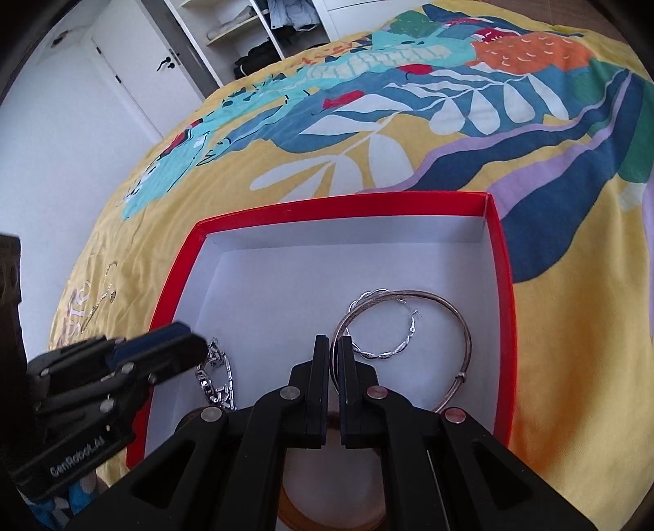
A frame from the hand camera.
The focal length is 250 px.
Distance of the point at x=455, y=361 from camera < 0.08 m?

No.

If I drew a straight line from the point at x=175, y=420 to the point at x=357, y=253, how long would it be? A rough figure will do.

Approximately 0.18 m.

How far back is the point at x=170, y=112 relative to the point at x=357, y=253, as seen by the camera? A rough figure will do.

Approximately 1.23 m.

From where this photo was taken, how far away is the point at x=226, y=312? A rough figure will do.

Approximately 0.17 m.

